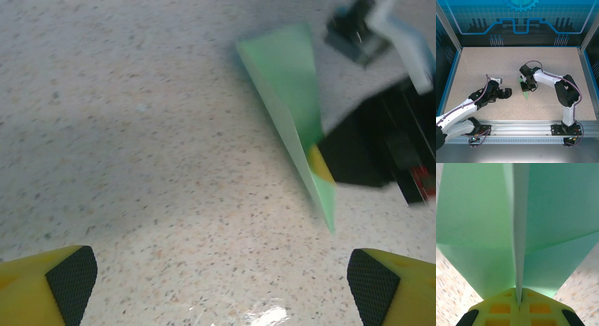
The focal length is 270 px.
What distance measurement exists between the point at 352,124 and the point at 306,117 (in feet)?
0.236

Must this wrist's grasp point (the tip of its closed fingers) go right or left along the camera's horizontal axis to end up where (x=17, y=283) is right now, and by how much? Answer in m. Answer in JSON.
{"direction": "left", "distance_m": 0.050}

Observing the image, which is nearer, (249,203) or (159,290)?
(159,290)

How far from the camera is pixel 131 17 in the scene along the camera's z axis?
244mm

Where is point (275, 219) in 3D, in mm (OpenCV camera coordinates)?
(54, 53, 248)

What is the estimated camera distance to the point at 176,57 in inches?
9.89

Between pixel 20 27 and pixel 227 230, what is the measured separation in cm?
23.3

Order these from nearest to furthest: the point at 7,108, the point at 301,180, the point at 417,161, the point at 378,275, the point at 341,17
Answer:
the point at 378,275, the point at 417,161, the point at 341,17, the point at 7,108, the point at 301,180

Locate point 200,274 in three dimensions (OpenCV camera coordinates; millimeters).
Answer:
(-14, 89, 210)

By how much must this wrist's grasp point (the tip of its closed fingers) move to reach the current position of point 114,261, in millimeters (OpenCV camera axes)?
(-76, 37, 97)

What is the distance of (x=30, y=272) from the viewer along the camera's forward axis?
0.069 meters

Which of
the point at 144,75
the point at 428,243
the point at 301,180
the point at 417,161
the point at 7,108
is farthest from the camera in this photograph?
the point at 428,243

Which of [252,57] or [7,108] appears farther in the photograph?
[252,57]

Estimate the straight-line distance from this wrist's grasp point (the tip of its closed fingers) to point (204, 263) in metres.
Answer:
0.130

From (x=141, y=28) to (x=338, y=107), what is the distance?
235 mm

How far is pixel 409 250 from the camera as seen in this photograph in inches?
11.94

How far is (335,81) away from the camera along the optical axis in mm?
328

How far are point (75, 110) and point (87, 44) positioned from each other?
0.201 ft

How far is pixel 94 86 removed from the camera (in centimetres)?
21.6

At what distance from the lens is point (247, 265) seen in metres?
0.226

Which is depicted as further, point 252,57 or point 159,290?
point 252,57

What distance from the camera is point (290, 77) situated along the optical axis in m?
0.245

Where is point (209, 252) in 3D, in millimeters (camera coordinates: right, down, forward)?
(-7, 74, 218)

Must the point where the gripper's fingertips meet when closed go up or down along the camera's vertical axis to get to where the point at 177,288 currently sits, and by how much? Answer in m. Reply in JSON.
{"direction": "down", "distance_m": 0.063}

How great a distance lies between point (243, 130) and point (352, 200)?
0.145 metres

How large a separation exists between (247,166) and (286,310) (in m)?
0.131

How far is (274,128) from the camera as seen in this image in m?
0.274
